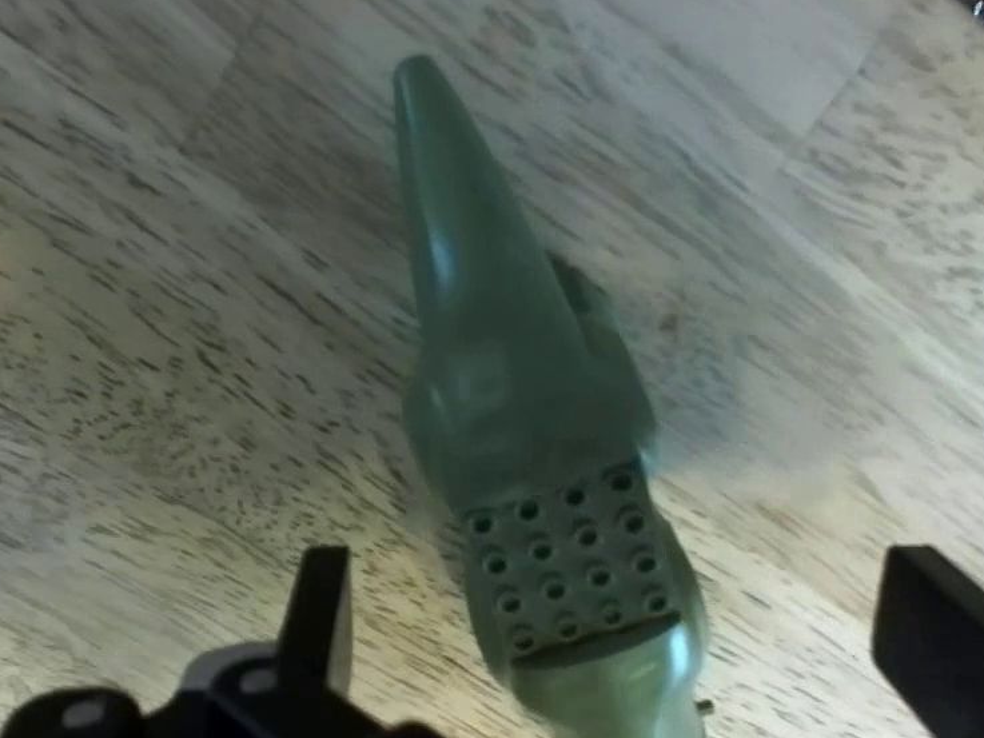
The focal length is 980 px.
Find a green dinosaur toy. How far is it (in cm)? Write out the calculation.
Position in the image: (528, 418)
Endpoints: (419, 469), (647, 393)
Size in pixels = √((647 - 419)² + (469 - 393)²) = 240 px
True size ≈ 4.0 cm
Depth = focal length · true size / size in pixels = 980 · 4.0 / 240 = 16.3 cm
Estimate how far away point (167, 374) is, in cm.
20.5
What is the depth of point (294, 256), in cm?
19.7
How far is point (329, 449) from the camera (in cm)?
21.1
